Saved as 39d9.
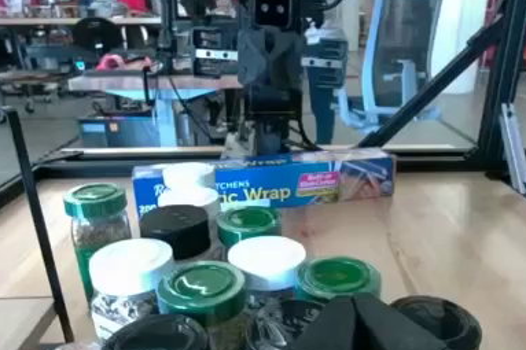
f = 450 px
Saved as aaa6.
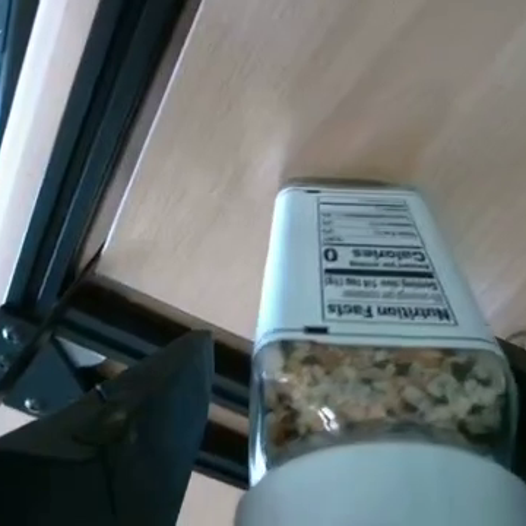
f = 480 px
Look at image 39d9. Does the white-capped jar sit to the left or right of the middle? left
